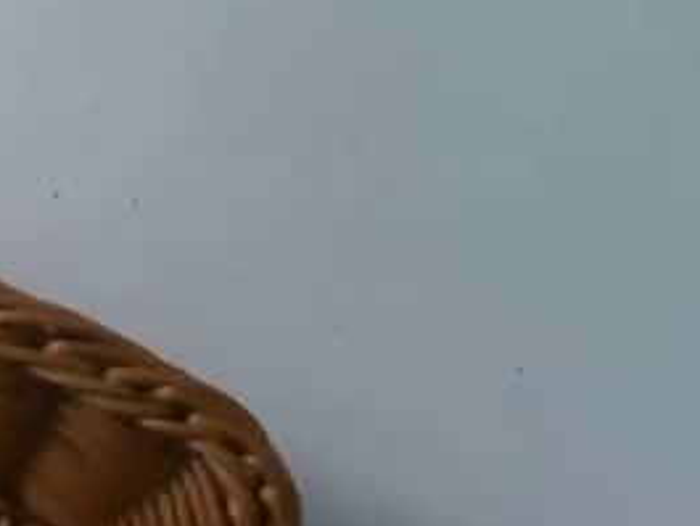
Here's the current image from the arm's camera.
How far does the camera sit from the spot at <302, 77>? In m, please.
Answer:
0.440m
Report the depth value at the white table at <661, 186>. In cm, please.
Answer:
43.5cm
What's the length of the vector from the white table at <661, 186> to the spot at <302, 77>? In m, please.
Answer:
0.103m
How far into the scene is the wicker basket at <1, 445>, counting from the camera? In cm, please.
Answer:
37.3cm
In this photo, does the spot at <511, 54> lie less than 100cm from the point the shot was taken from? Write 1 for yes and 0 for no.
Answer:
1
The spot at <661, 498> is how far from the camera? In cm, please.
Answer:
40.1cm
